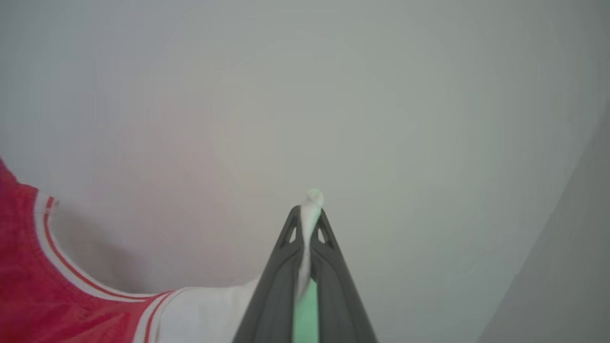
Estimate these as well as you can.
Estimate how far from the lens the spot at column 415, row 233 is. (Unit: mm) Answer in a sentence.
The spot at column 415, row 233 is at a depth of 233 mm.
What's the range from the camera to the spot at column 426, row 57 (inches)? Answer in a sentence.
Seen from the camera, the spot at column 426, row 57 lies at a depth of 7.2 in.
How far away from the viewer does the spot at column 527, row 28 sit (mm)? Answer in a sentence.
The depth of the spot at column 527, row 28 is 166 mm.
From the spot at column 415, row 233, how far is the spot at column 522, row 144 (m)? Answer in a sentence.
The straight-line distance between the spot at column 415, row 233 and the spot at column 522, row 144 is 0.117 m.
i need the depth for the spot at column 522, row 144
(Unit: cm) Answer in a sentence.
Seen from the camera, the spot at column 522, row 144 lies at a depth of 19.2 cm.
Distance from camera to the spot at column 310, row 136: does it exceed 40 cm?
No.
